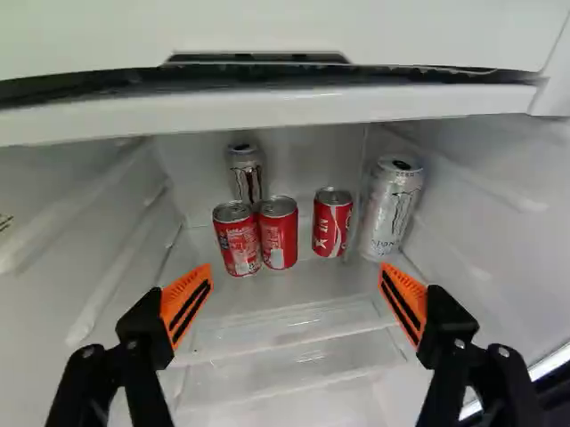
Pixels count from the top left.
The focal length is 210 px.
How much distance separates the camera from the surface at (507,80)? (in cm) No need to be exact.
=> ~13cm
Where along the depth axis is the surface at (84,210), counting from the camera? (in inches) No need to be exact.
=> ~8in
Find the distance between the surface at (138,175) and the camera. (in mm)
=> ~292mm
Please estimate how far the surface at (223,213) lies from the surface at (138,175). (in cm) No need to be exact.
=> ~14cm
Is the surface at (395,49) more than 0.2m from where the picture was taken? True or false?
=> false
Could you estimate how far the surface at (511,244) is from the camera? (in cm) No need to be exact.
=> ~19cm
